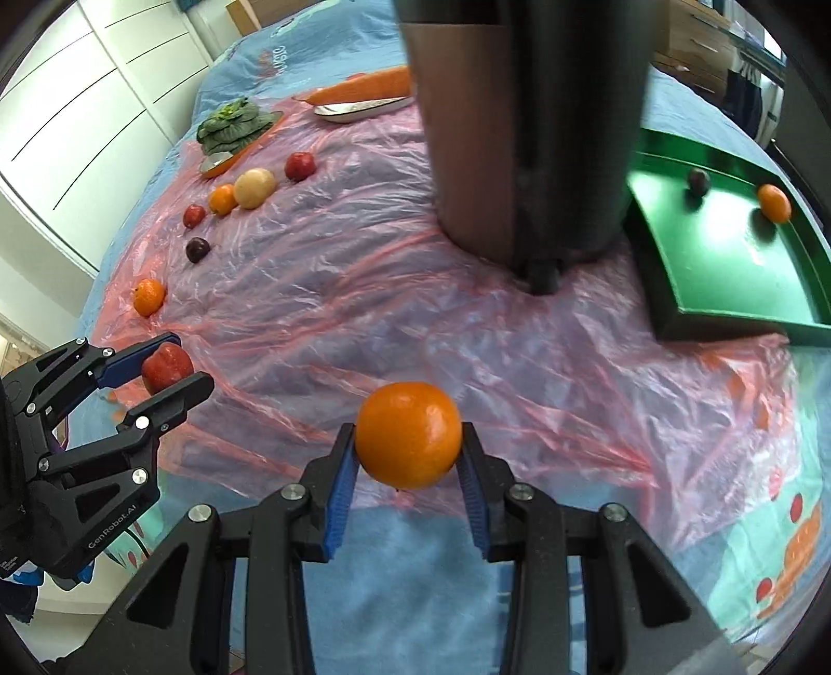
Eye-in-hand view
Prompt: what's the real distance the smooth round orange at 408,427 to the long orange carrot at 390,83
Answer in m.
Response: 0.431

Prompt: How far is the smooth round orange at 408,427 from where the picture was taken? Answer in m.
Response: 0.097

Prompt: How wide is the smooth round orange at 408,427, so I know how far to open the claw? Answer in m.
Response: 0.036

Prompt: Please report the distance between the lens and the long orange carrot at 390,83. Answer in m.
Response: 0.313

